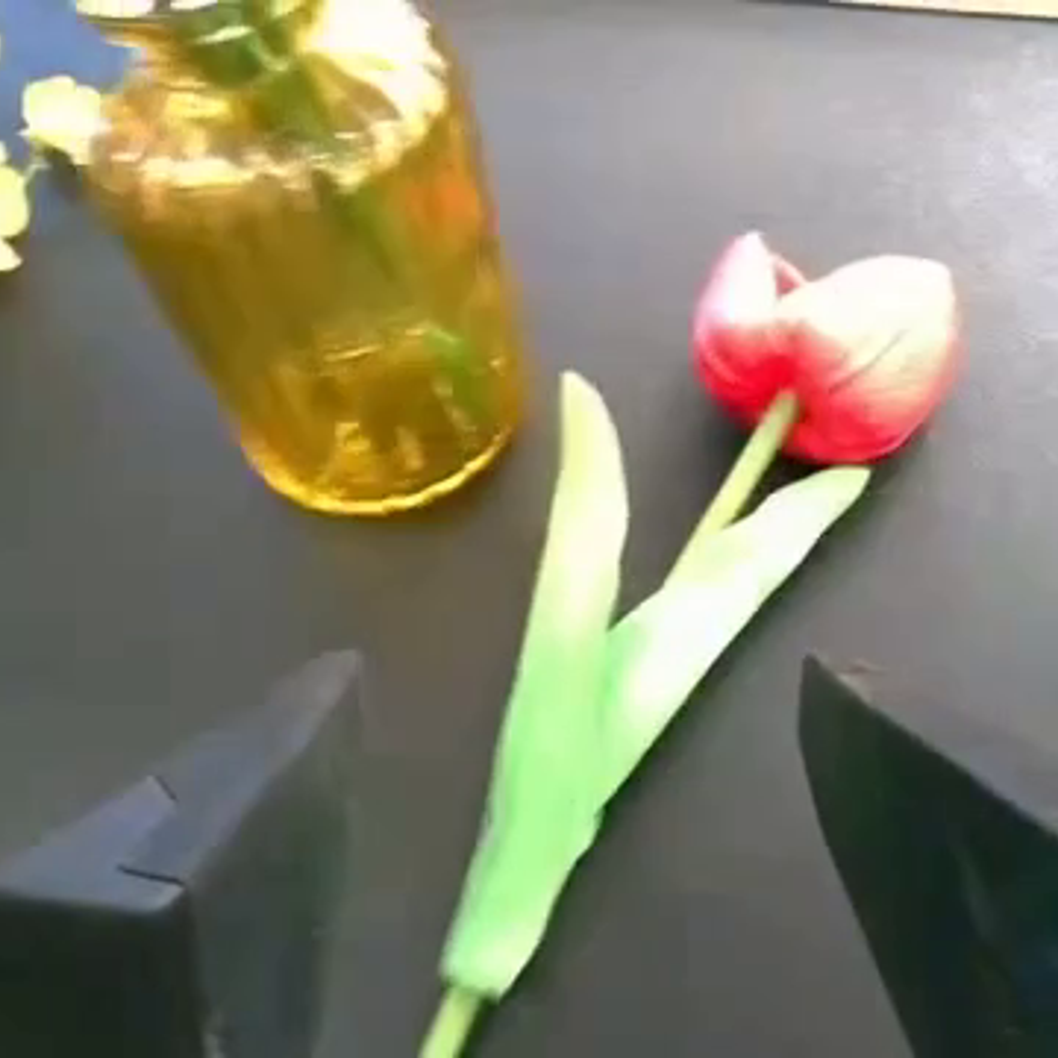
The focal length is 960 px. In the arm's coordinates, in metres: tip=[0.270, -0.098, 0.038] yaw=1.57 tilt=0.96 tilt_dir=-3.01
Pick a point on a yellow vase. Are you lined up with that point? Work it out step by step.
Yellow vase: at (321, 260)
Spot straight below the gripper: (648, 825)
Error right in the image ≈ -0.039 m
Error up in the image ≈ 0.067 m
Image right, in the arm's axes = (cos(yaw), sin(yaw)) = (cos(1.57), sin(1.57)) = (0.001, 1.000)
Image up, in the arm's axes = (-sin(yaw), cos(yaw)) = (-1.000, 0.001)
Move = error right * image right + error up * image up = -0.039 * (0.001, 1.000) + 0.067 * (-1.000, 0.001) = (-0.067, -0.039) m
Goal = tip + move = (0.270, -0.098) + (-0.067, -0.039) = (0.203, -0.137) m
Length of the move = sqrt((-0.067)^2 + (-0.039)^2) = 0.078 m
Lined up (within 0.02 m)? 0.078 >= 0.02, so no
